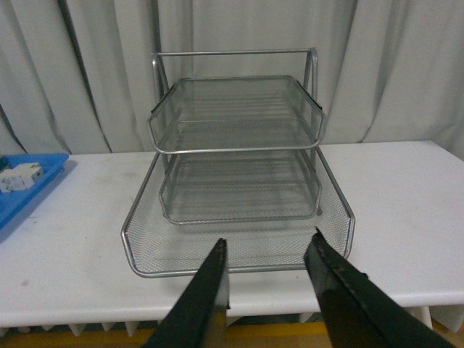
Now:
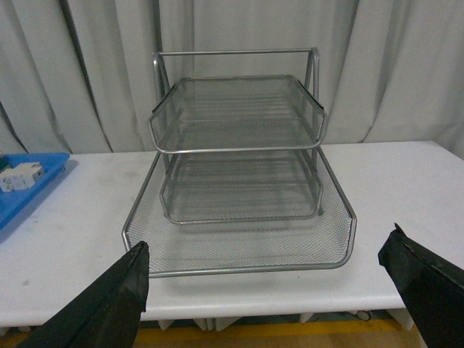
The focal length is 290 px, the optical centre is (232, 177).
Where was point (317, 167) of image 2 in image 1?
[316, 167]
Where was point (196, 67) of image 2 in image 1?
[195, 68]
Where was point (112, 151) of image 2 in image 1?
[111, 151]
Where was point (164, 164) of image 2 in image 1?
[163, 164]
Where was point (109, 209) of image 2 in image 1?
[108, 209]
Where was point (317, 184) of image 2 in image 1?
[316, 184]
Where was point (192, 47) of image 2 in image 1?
[191, 48]
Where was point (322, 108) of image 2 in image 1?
[320, 108]
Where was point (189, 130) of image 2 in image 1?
[188, 130]
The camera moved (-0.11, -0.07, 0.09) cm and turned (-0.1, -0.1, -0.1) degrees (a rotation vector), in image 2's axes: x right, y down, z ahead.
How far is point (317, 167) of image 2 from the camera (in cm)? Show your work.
In image 1: (316, 167)
Lens distortion: small
Corrected for the turn = (316, 167) rotated by (0.1, 0.1, 0.1) degrees = (317, 167)
Disparity in x = 317 - 317 = 0 px, too small to triangulate
Estimated depth ~ 47.2 cm
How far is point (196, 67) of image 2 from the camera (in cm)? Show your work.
In image 1: (195, 68)
Lens distortion: small
Corrected for the turn = (195, 68) rotated by (0.1, 0.1, 0.1) degrees = (196, 67)
Disparity in x = 196 - 196 = 0 px, too small to triangulate
Estimated depth ~ 65.4 cm
